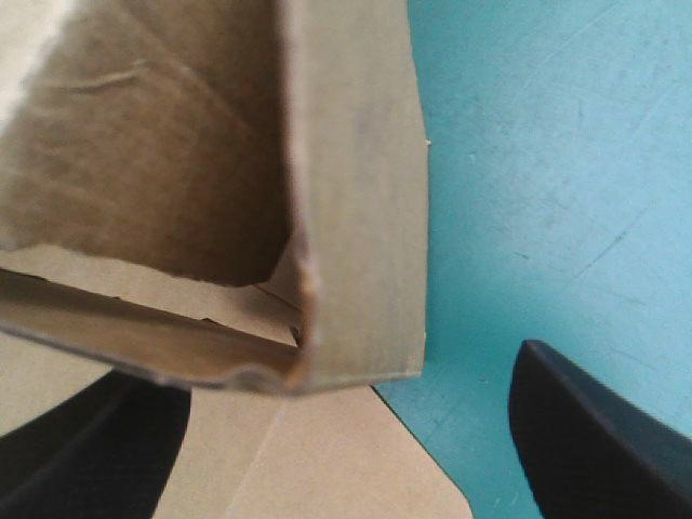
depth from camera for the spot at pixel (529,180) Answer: 9.1 in
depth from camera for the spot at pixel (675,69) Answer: 8.6 in
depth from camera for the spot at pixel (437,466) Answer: 9.0 in
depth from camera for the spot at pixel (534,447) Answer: 4.3 in
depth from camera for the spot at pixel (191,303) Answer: 10.7 in
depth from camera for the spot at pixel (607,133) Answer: 8.8 in
